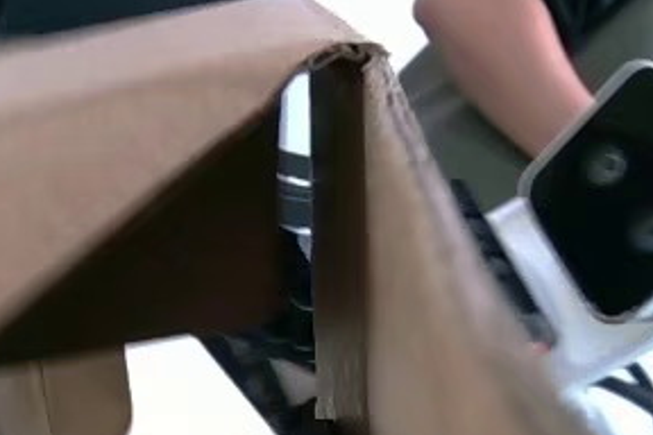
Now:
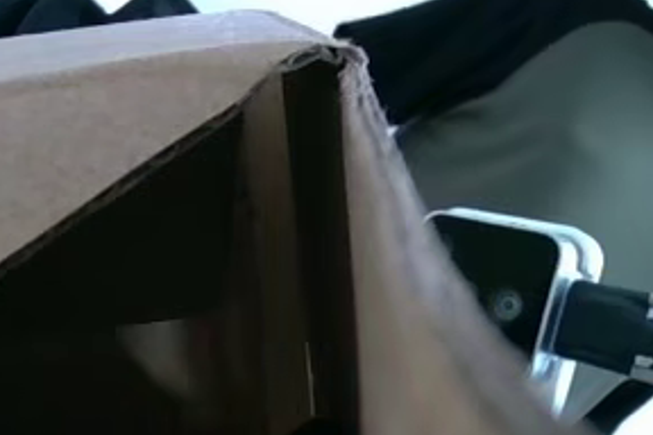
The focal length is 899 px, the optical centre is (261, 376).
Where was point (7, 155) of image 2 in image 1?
moved
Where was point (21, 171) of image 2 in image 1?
moved
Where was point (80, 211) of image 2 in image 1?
on the gripper
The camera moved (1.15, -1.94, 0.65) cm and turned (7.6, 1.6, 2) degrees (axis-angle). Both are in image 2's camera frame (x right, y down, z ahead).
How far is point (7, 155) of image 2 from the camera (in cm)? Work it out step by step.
Match in image 1: it moved, so can't triangulate
Estimated depth ≈ 6.3 cm
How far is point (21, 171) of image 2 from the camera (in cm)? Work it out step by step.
Match in image 1: it moved, so can't triangulate
Estimated depth ≈ 6.2 cm
